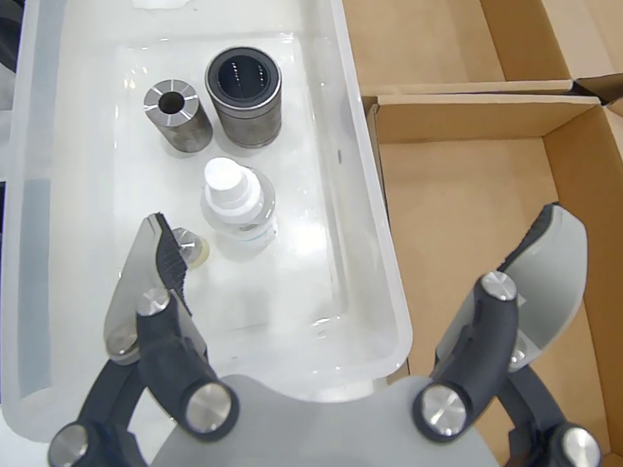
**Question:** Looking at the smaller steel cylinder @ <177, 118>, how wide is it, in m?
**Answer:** 0.036 m

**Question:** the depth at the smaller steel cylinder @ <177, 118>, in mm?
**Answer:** 219 mm

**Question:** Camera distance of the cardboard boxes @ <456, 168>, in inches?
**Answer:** 11.7 in

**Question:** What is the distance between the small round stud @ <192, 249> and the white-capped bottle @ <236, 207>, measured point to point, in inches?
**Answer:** 3.6 in

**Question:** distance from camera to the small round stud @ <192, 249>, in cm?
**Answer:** 21.2 cm

